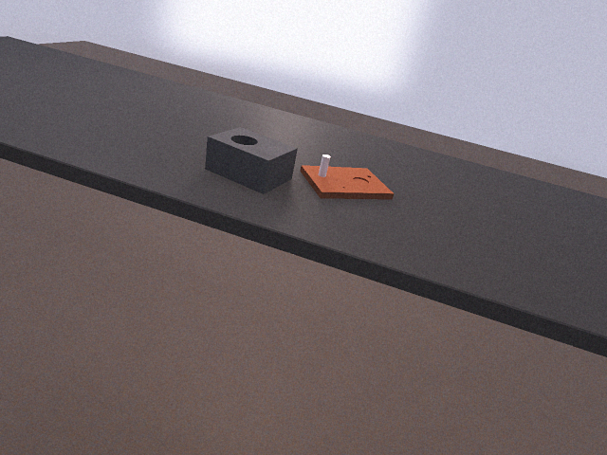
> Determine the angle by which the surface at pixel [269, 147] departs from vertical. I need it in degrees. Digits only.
90
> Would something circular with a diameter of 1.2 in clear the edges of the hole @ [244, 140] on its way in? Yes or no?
yes
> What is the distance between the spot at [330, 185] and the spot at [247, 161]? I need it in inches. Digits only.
6.1
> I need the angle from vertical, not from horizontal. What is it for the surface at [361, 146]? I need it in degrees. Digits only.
90
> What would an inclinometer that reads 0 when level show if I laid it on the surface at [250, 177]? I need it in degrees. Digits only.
90
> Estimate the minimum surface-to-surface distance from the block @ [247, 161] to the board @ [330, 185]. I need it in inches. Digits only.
1.1
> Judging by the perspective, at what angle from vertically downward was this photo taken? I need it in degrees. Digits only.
60
